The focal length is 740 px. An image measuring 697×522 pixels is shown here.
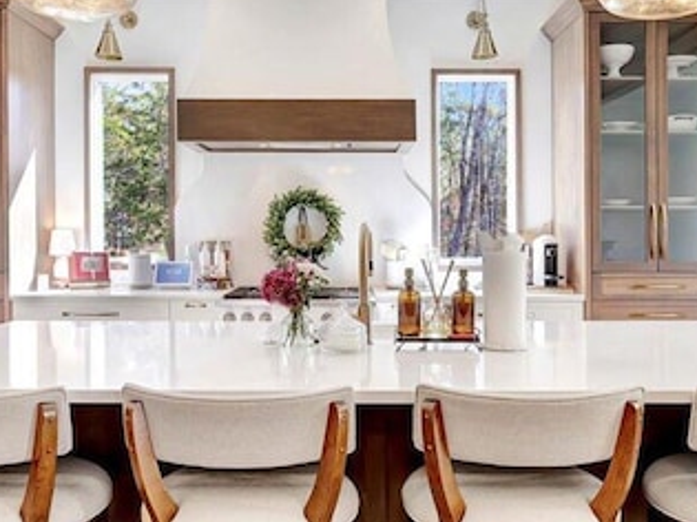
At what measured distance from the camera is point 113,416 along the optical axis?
1.96m

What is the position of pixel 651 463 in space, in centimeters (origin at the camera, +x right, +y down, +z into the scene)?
(78, 52, 195)

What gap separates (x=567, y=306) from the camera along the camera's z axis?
401cm

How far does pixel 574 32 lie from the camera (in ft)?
13.6

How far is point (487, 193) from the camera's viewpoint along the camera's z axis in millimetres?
4646

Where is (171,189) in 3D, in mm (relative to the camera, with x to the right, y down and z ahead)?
(-1086, -441, 4488)

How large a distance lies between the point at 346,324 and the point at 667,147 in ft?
8.97

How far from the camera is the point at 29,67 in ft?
13.4

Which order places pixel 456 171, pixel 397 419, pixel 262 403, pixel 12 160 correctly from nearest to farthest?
pixel 262 403
pixel 397 419
pixel 12 160
pixel 456 171

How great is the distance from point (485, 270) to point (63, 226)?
311 cm

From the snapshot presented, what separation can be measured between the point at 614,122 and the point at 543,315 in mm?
1136

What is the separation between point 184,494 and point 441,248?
323 centimetres

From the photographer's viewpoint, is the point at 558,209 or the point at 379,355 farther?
the point at 558,209

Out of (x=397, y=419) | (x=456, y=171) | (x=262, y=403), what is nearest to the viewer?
(x=262, y=403)

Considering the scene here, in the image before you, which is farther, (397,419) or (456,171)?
(456,171)

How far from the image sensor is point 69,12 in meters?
1.86

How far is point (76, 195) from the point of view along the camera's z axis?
14.7 feet

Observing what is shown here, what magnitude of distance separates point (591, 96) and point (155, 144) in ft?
8.38

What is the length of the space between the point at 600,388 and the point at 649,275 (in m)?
2.68

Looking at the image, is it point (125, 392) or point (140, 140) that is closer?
point (125, 392)

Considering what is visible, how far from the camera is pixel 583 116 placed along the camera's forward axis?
13.3ft

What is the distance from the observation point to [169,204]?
14.8 feet

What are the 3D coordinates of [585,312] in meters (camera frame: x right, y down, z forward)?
(1.28, 0.28, 4.05)
